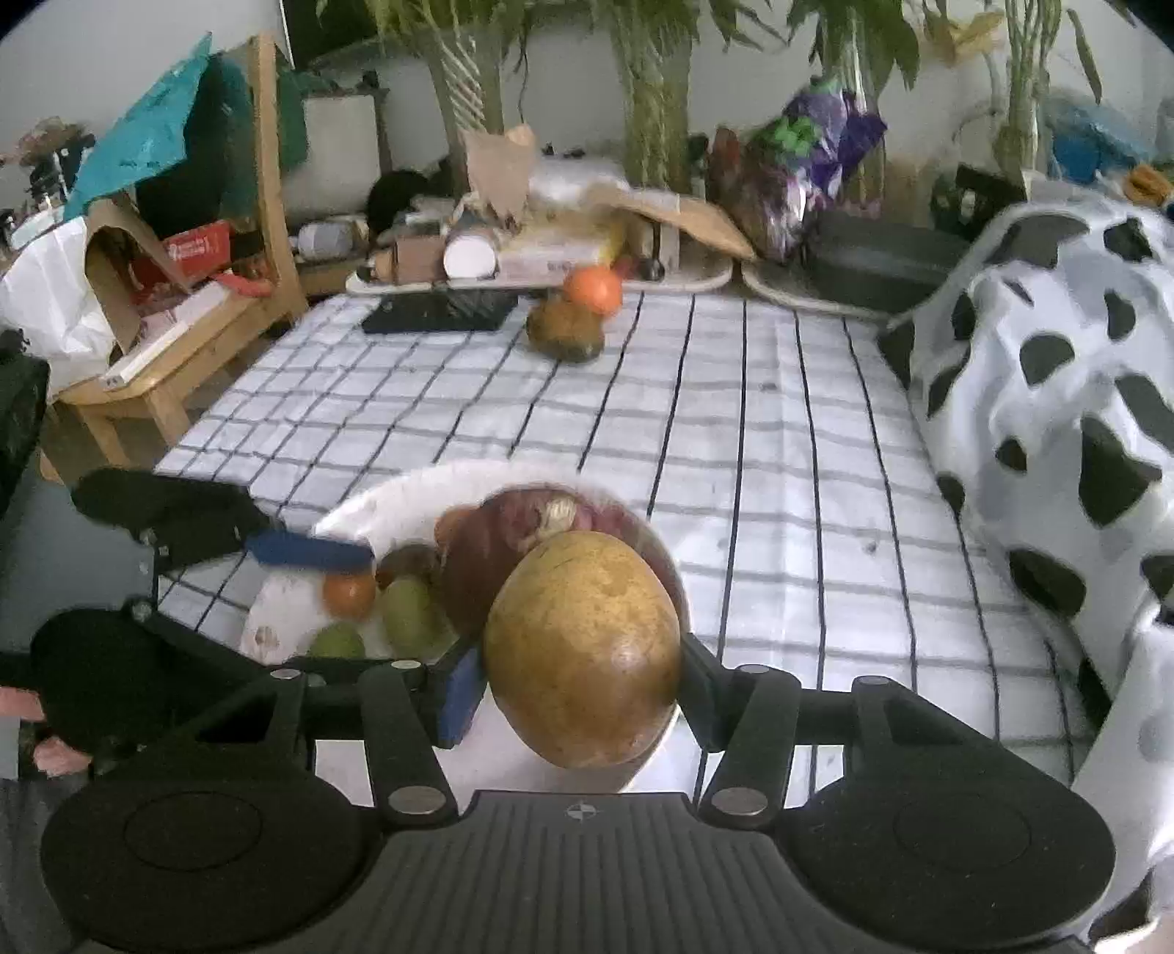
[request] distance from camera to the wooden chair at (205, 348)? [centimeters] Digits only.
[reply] 69
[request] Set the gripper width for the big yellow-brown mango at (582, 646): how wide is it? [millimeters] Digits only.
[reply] 44
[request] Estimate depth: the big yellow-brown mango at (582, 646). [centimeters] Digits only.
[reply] 11
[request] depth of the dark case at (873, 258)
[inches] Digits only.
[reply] 15
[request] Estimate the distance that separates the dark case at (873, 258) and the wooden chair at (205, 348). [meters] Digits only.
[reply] 0.89
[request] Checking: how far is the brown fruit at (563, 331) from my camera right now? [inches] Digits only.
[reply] 15
